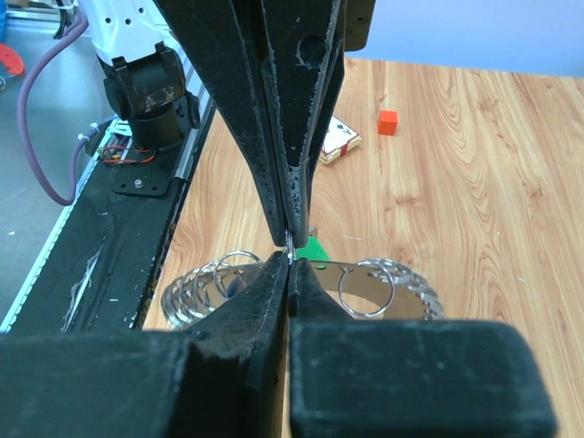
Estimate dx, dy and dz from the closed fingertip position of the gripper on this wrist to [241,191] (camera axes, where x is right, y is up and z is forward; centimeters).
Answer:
(-6.5, 5.3, 36.2)

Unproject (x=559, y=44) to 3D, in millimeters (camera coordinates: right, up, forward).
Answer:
(490, 319, 688)

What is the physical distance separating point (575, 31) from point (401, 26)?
30.8cm

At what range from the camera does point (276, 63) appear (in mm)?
105

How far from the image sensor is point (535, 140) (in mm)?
580

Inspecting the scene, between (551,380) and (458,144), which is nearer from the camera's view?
(551,380)

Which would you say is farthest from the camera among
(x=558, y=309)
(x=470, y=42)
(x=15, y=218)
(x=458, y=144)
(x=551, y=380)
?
(x=470, y=42)

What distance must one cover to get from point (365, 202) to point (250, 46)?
414 mm

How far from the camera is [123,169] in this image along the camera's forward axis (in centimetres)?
52.1

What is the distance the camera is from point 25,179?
51.4 centimetres

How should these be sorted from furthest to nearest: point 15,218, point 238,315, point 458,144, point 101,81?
point 101,81, point 458,144, point 15,218, point 238,315

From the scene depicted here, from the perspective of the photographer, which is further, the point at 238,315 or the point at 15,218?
the point at 15,218

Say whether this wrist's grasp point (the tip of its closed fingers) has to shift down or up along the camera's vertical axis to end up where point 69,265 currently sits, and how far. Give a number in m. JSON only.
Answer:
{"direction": "down", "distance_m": 0.034}

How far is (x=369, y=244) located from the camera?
467mm

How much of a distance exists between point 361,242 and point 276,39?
0.39m

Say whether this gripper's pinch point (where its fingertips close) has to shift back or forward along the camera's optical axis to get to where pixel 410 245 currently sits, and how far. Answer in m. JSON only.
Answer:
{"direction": "forward", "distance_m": 0.317}

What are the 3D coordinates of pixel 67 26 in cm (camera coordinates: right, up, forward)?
(-41.6, 35.8, 73.3)

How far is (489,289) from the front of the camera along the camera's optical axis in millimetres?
433

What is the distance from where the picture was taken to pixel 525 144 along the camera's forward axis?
574 mm

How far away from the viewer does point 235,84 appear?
0.364 feet

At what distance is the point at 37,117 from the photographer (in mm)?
585

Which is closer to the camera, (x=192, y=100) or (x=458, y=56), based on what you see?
(x=192, y=100)

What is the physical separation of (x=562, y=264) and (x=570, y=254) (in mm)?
21

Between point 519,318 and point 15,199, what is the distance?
0.61 m

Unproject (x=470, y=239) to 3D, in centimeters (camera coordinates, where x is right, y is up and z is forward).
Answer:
(22.0, -2.5, 47.2)

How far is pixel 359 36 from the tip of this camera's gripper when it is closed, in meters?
0.09

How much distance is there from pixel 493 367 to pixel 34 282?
0.50 m
